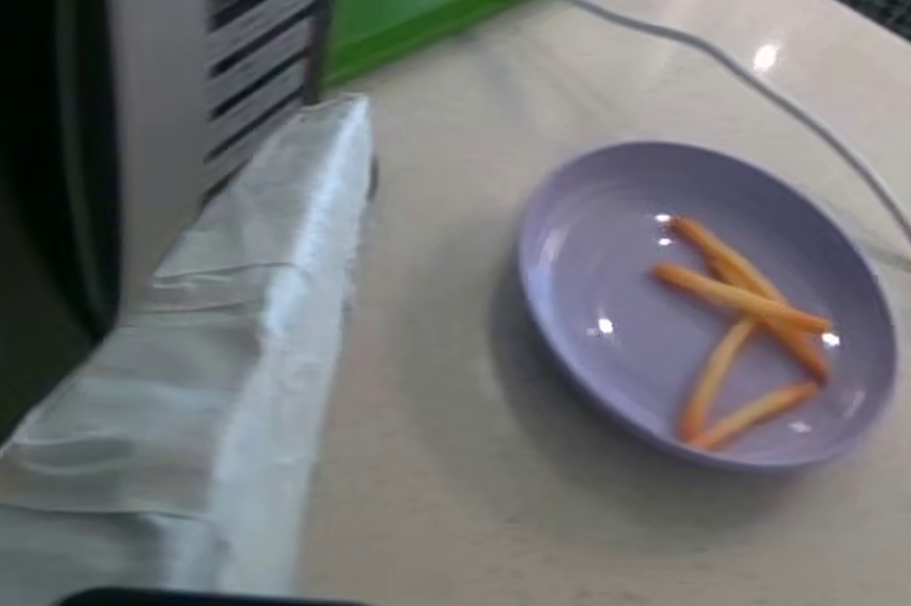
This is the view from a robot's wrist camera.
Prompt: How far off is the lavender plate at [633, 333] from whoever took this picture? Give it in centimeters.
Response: Its depth is about 48.8 centimeters.

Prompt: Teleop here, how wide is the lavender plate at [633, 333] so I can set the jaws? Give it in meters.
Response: 0.192 meters wide.

